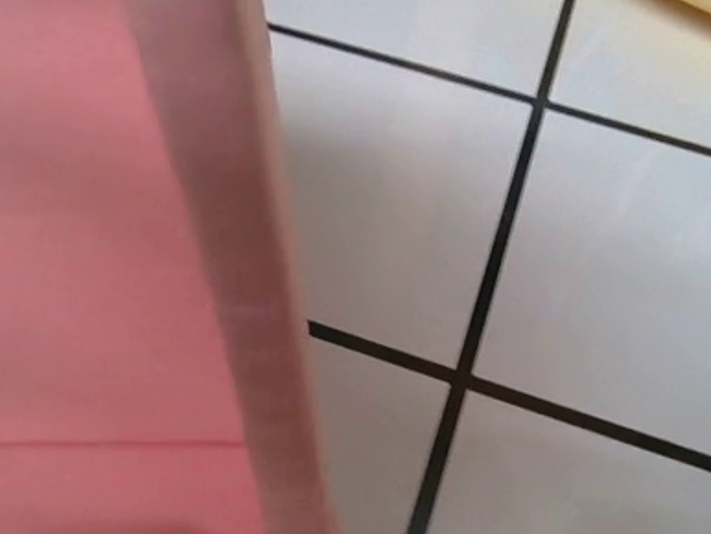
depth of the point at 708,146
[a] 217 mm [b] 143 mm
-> a
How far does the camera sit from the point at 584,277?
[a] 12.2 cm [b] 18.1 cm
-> b
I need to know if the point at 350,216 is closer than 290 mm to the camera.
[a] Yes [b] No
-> a
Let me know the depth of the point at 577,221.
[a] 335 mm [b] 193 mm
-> b
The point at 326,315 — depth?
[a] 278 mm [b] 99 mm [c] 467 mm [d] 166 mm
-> d
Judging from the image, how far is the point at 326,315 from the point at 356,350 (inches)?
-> 0.4 in.
